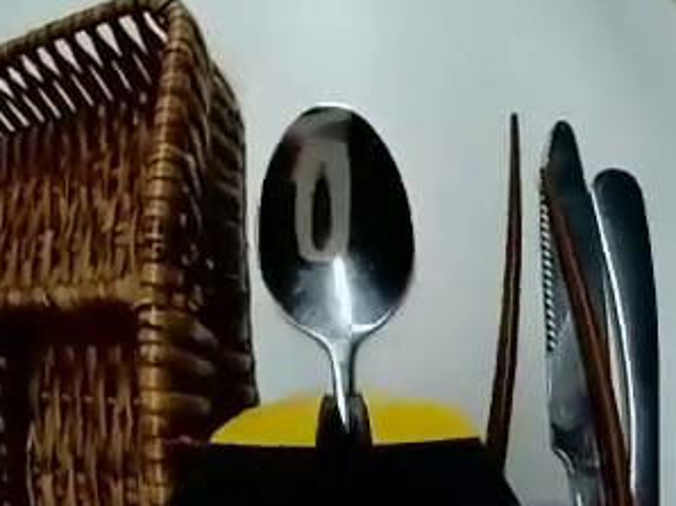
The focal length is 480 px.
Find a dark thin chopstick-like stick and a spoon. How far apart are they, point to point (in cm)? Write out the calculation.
Dark thin chopstick-like stick: at (509, 343), depth ~ 12.0 cm
Spoon: at (336, 234), depth ~ 13.5 cm
Difference in the image plane ~ 5.5 cm
Depth difference = 13.5 - 12.0 = 1.5 cm
Distance = sqrt(difference in the image plane**2 + depth difference**2) = sqrt(5.5**2 + 1.5**2) = 5.7 cm
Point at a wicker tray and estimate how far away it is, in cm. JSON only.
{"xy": [19, 314], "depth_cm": 10.6}
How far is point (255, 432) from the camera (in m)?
0.090
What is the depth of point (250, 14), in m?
0.196
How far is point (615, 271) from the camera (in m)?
0.121
